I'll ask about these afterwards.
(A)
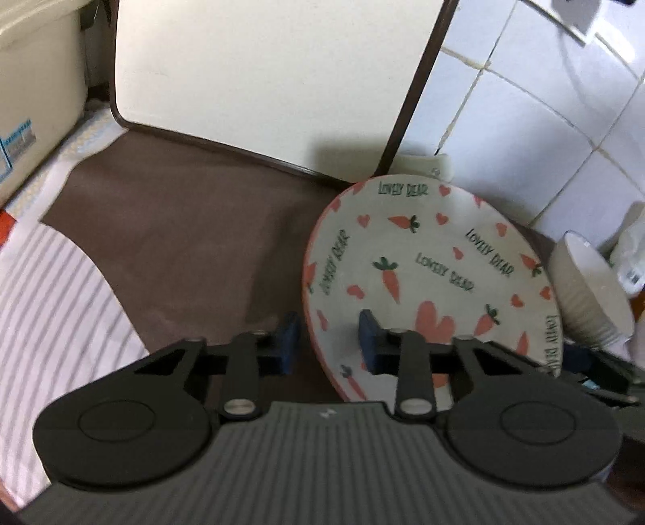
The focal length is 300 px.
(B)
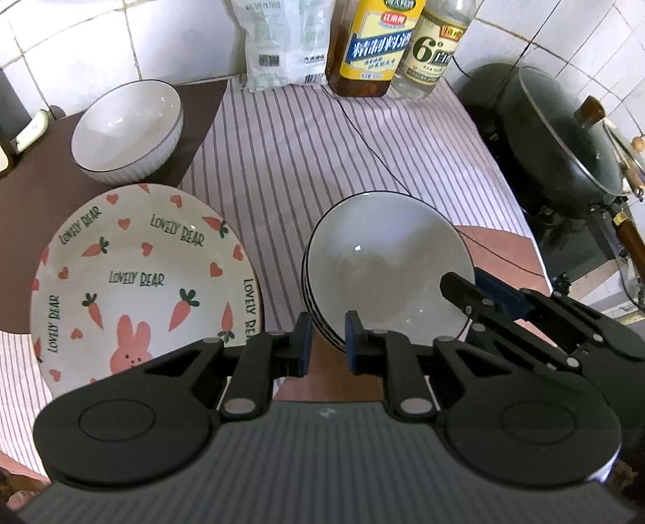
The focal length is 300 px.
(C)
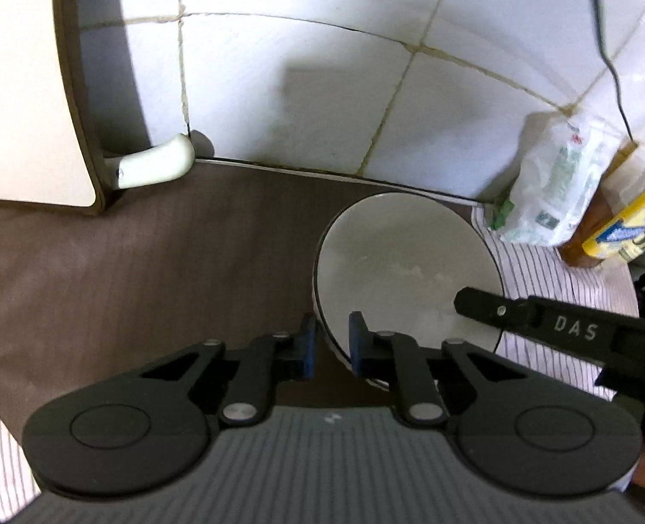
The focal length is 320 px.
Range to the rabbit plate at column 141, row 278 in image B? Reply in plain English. It's about 0.193 meters away.
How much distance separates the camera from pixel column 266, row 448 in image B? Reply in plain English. Somewhere near 0.047 meters.
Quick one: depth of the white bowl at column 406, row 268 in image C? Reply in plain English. It's roughly 0.203 meters from the lens.
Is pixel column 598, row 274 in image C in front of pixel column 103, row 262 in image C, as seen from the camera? no
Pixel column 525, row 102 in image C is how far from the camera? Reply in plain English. I'd estimate 0.181 meters.
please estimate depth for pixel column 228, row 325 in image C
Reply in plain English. 0.202 meters.
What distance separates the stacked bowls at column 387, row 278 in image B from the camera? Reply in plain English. I'd say 0.215 meters.
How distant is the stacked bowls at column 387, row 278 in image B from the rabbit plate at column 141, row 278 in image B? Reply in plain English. 0.185 meters or so.
